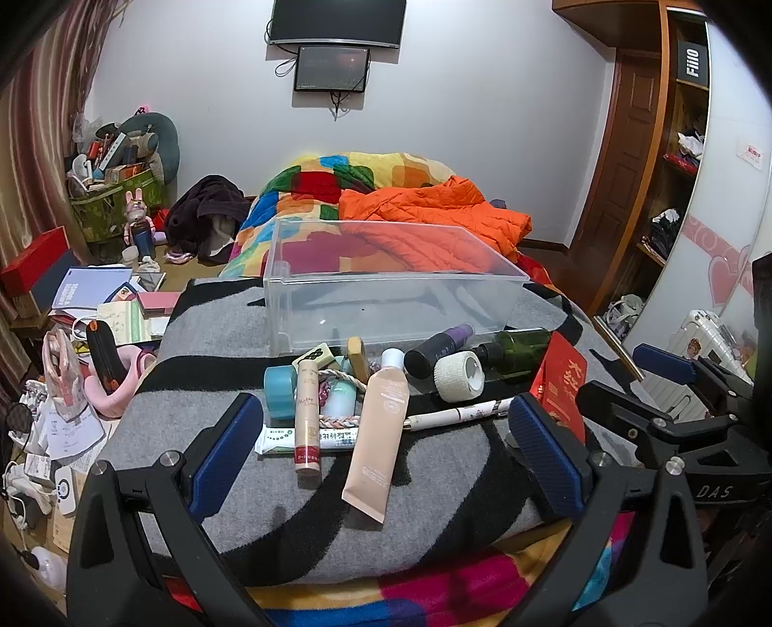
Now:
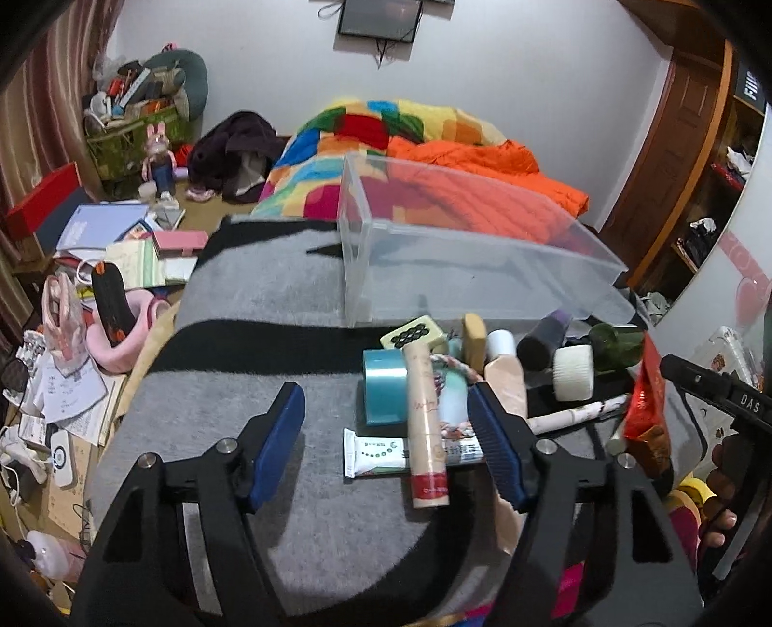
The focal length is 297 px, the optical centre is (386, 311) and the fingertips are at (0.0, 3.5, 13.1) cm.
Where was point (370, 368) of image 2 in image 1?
[268, 379]
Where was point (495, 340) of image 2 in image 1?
[385, 357]
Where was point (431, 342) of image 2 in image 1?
[322, 360]
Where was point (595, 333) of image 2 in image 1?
[495, 341]
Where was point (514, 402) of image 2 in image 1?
[392, 402]
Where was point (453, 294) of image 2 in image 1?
[365, 325]
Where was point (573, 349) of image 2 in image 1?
[452, 356]
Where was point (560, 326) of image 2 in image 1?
[451, 339]
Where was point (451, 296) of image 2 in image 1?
[364, 327]
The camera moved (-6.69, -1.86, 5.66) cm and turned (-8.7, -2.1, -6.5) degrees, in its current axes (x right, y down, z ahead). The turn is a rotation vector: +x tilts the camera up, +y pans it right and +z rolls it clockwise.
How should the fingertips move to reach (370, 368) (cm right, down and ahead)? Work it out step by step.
Match in image 1: (268, 379)
Lens distortion: too large to triangulate
Depth by eye ≈ 13.0 cm
Right of the camera = (x - centre x) · depth / focal length = (370 - 386) · 13.0 / 297 = -0.7 cm
Down from the camera = (y - centre y) · depth / focal length = (368 - 311) · 13.0 / 297 = 2.5 cm
Offset = (right, down, depth) - fingertips = (-0.7, 2.5, 13.0) - (0.0, 3.5, 13.1) = (-0.7, -1.0, -0.1) cm
Is that point where the fingertips would close? yes
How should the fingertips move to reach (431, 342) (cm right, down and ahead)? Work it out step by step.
Match in image 1: (322, 360)
Lens distortion: small
With the camera's turn undone = (322, 360) rotated by (8.7, 2.1, 6.5) degrees = (331, 308)
Shift in x = 331 - 431 = -100 px
Pixels from centre = 331 - 386 = -55 px
Depth = (focal length · move right - pixels from centre · move ahead) / shift = (297 · (-6.69) - (-55) · 5.66) / (-100) = (-1986.93 - (-311.3)) / (-100) = -1675.63 / (-100) = 16.8 cm
Right of the camera = (x - centre x) · depth / focal length = (431 - 386) · 16.8 / 297 = 2.5 cm
Down from the camera = (y - centre y) · depth / focal length = (342 - 311) · 16.8 / 297 = 1.8 cm
Offset = (right, down, depth) - fingertips = (2.5, 1.8, 16.8) - (0.0, 3.5, 13.1) = (2.5, -1.7, 3.7) cm
Is that point where the fingertips would close? no
